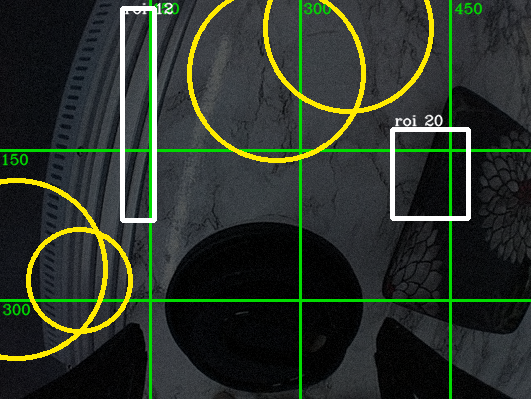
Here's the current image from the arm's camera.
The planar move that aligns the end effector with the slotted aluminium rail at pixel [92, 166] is 163 millimeters to the left and 7 millimeters up.
